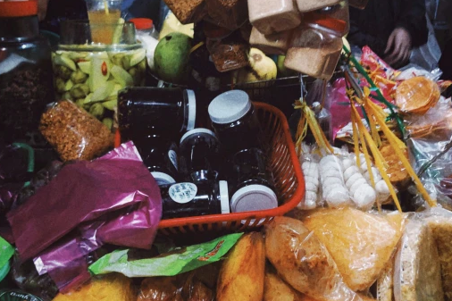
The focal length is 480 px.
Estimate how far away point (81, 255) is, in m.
0.709
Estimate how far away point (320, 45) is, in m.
0.633
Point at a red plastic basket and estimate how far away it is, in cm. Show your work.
Location: (281, 184)
Edge pixels: (163, 234), (294, 145)
Span in the image = sqrt((294 - 163)^2 + (234 - 145)^2) = 158 px
True span: about 27.2 cm
Depth = focal length * true span / span in the image = 480 * 27.2 / 158 = 82.6 cm
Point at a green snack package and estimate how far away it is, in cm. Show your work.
Location: (165, 260)
Edge pixels: (90, 271), (238, 238)
Span in the image = sqrt((238 - 90)^2 + (271 - 238)^2) = 152 px
True span: about 22.0 cm
Depth = focal length * true span / span in the image = 480 * 22.0 / 152 = 69.5 cm
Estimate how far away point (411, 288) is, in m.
0.685
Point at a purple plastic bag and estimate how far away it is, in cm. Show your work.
Location: (87, 213)
Edge pixels: (20, 255), (152, 178)
Span in the image = sqrt((152 - 20)^2 + (255 - 178)^2) = 153 px
True span: about 22.9 cm
Depth = focal length * true span / span in the image = 480 * 22.9 / 153 = 71.8 cm
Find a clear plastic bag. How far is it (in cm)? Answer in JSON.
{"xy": [419, 296], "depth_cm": 69.3}
